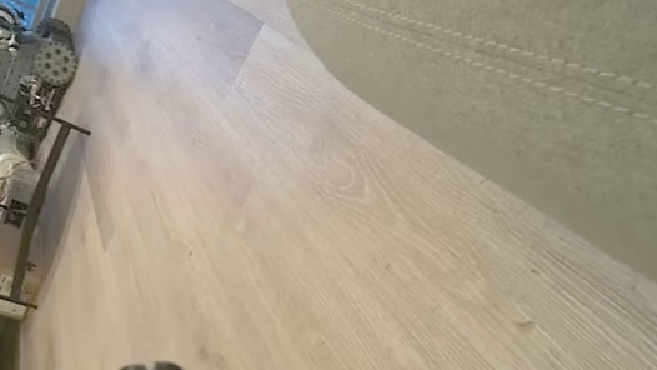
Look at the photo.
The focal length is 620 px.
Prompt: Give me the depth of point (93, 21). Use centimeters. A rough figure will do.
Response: The depth is 308 centimeters.

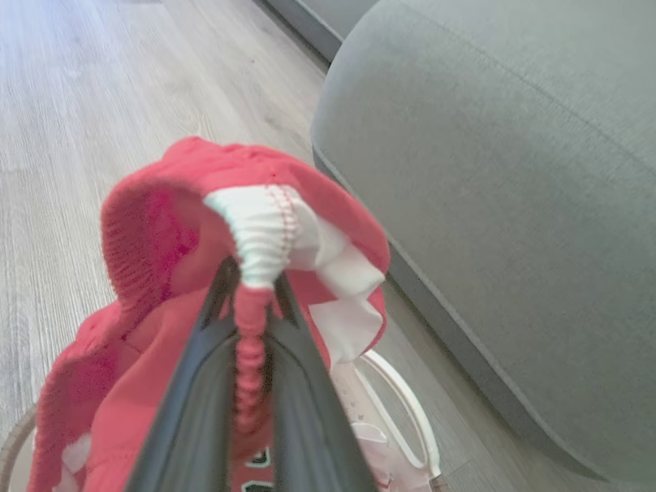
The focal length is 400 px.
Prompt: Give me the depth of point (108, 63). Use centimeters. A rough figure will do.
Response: The depth is 78 centimeters.

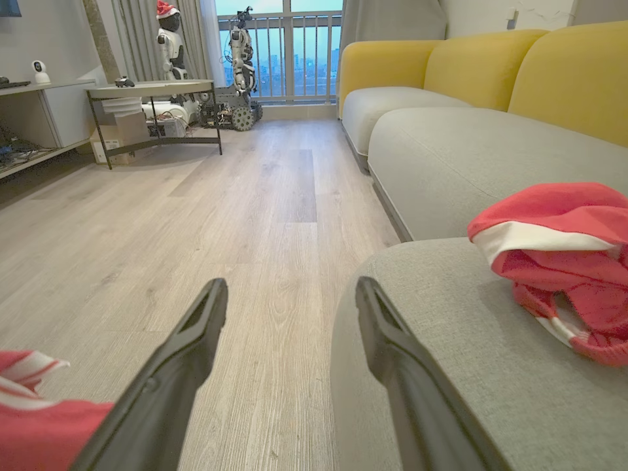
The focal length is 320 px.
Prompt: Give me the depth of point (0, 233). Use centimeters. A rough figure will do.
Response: The depth is 126 centimeters.

